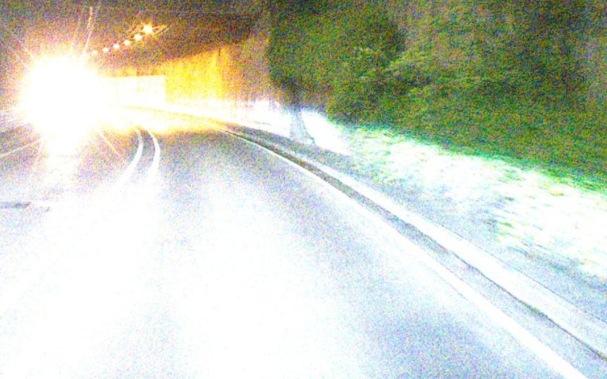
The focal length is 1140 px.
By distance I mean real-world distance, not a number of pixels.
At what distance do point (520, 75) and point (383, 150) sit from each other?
5.66 meters

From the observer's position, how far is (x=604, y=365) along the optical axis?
6781 millimetres

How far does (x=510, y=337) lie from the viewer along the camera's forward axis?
7.42 metres

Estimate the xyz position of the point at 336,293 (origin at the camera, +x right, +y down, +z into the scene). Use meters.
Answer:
(0.26, 0.76, 8.95)

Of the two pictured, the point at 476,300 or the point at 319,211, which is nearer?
the point at 476,300

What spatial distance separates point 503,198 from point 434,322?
16.0 feet

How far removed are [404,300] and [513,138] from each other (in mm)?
4007

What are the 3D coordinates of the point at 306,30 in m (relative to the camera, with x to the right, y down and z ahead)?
(0.08, -4.54, 34.05)

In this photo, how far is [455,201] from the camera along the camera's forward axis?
13900 mm

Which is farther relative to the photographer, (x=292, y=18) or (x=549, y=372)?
(x=292, y=18)

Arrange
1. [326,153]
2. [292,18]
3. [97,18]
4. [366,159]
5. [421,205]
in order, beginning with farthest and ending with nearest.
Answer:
[97,18] > [292,18] > [326,153] > [366,159] > [421,205]

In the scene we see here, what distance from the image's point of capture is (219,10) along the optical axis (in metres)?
49.2

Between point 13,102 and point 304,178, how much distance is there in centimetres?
2108

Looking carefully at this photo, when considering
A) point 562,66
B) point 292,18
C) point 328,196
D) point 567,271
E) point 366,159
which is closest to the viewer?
point 567,271

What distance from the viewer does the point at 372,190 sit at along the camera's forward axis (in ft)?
58.1

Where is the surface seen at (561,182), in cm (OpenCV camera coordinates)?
(231, -6, 1032)

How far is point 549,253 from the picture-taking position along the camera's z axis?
10.2 metres

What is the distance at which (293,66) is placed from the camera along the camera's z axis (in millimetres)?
34299

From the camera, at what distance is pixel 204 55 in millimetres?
69323

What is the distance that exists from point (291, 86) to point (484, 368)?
103 ft

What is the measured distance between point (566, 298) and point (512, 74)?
614 cm

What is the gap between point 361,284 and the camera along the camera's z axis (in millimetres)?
9455
